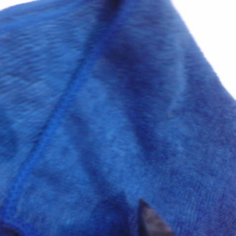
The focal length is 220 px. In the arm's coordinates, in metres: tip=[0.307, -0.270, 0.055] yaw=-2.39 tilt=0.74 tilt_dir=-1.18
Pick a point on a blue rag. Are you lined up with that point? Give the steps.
Blue rag: pixel (98, 122)
Spot straight below the gripper: (60, 202)
Gap right in the image ≈ 0.017 m
Gap up in the image ≈ 0.039 m
Image right, in the arm's axes = (cos(yaw), sin(yaw)) = (cos(-2.39), sin(-2.39)) = (-0.731, -0.683)
Image up, in the arm's axes = (-sin(yaw), cos(yaw)) = (0.683, -0.731)
Move = gap right · image right + gap up · image up = 0.017 · (-0.731, -0.683) + 0.039 · (0.683, -0.731) = (0.014, -0.040) m
Goal = tip + move = (0.307, -0.270) + (0.014, -0.040) = (0.321, -0.310) m
Length of the move = √(0.014² + (-0.040)²) = 0.042 m
Lined up (within 0.02 m)? 0.042 ≥ 0.02, so no
